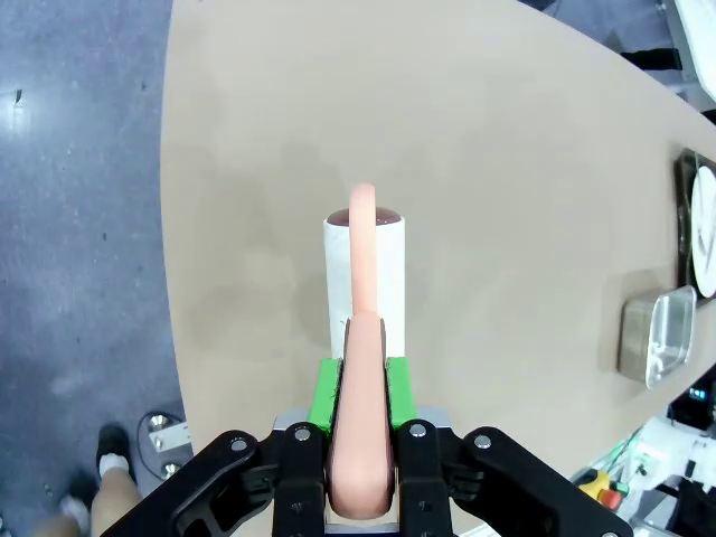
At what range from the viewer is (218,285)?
26.7 centimetres

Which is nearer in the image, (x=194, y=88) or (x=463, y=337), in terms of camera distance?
(x=194, y=88)

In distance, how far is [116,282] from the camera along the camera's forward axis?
3.096 ft

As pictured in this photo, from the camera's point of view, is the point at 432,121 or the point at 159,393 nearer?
the point at 432,121

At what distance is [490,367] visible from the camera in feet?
1.217

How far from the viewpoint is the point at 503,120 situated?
361 millimetres

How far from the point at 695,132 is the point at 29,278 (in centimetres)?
163.5

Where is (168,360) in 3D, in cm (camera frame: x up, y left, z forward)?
(-23.6, 51.8, 101.6)

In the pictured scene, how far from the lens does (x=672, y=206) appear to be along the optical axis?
0.538m

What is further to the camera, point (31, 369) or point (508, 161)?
point (31, 369)

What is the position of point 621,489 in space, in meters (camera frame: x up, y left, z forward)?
(-0.508, -0.624, 0.719)

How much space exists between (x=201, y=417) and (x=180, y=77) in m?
0.243

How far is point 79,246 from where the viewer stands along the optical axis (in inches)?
35.15

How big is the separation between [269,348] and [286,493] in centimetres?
20.5

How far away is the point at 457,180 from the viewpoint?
13.42 inches

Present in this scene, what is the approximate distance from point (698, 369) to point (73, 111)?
1671 mm

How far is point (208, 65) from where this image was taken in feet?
0.824
